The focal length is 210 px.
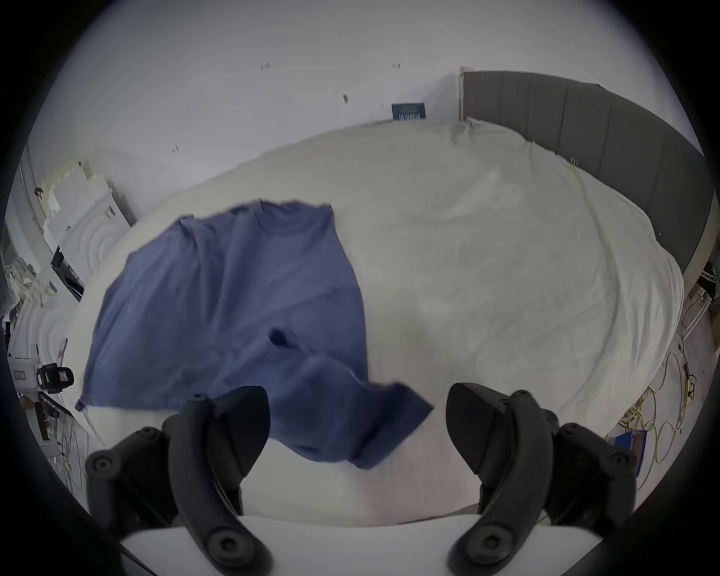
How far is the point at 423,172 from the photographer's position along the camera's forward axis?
35.7cm

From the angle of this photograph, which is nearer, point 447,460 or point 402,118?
point 447,460

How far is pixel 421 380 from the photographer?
0.15 metres

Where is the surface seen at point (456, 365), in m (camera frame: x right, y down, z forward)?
(0.076, 0.061, 0.151)

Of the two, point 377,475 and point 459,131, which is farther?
point 459,131

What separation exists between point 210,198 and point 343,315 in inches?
24.72

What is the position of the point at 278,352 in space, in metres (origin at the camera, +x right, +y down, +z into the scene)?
(-0.069, 0.054, 0.166)

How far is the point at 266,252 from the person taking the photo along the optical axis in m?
0.26

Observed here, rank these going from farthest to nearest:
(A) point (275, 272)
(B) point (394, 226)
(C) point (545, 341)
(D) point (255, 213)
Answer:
(D) point (255, 213) > (B) point (394, 226) > (A) point (275, 272) > (C) point (545, 341)

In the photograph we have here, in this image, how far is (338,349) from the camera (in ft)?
0.56

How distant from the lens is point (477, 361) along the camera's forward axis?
5.87 inches

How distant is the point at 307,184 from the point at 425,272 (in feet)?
1.05

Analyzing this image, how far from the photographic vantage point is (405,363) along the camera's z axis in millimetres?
161

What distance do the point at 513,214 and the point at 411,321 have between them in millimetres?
240

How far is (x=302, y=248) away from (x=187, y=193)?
3.433 feet

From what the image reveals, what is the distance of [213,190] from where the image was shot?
0.59m

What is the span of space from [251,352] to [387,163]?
1.419 feet

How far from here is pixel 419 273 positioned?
0.699 ft

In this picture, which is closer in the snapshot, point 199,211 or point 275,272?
point 275,272

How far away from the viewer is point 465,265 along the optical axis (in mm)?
210

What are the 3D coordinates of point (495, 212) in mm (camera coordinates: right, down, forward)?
(198, -112, 260)

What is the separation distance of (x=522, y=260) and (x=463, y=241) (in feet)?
0.25

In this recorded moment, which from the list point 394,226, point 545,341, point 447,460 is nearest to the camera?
point 447,460
